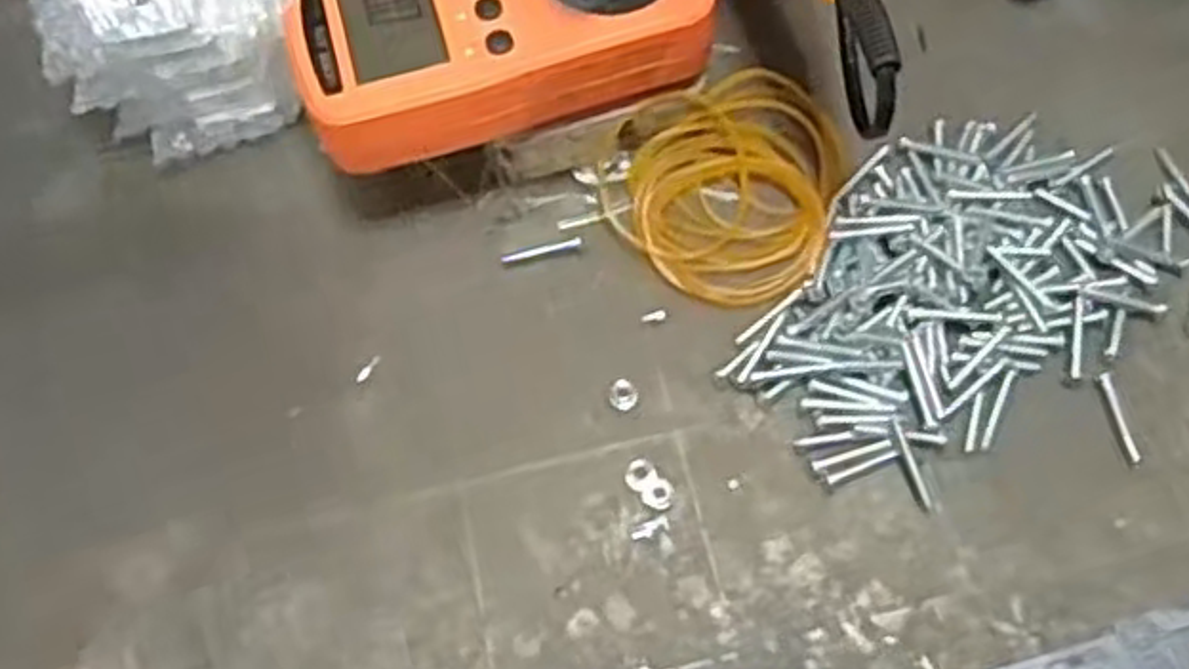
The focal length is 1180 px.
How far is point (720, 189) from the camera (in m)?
0.372
